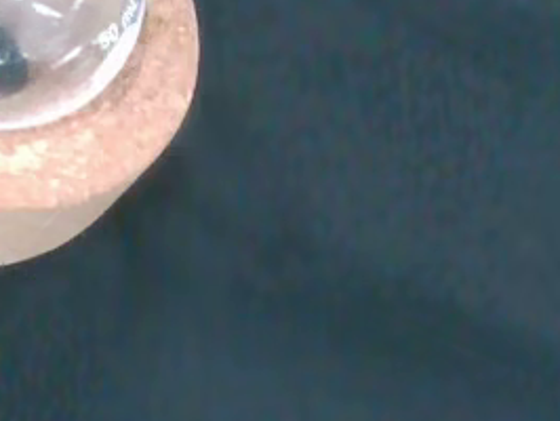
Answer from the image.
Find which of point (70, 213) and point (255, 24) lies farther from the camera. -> Point (255, 24).
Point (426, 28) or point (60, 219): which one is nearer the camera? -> Point (60, 219).
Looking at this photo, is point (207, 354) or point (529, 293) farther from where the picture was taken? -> Point (529, 293).
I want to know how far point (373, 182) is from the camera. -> 28 cm.
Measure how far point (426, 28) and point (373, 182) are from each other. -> 5 cm.
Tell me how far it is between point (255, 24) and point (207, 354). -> 8 cm.
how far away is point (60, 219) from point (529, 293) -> 12 cm.
